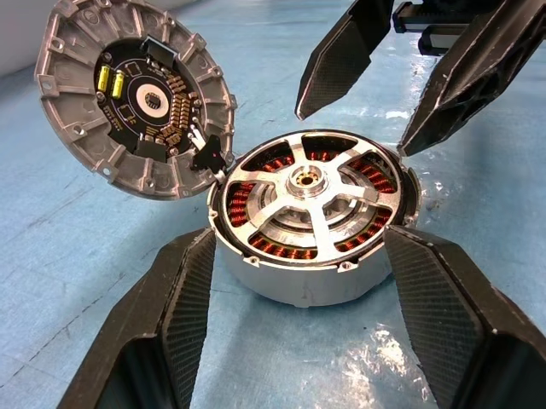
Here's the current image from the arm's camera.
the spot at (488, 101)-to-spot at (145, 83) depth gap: 0.033 meters.
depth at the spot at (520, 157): 0.199 meters.
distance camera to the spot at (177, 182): 0.147 meters.
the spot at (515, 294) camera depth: 0.137 meters.
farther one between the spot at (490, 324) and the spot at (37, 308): The spot at (37, 308).
